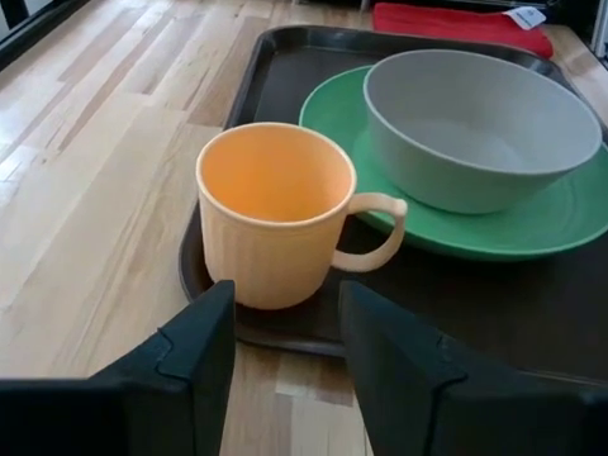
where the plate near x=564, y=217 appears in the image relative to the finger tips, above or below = Above
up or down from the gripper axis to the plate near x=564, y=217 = Down
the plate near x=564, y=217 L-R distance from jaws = Right: 22.2cm
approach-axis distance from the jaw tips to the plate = 19.8cm
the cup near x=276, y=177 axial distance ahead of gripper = 16.6cm
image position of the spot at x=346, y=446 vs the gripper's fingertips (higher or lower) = Lower
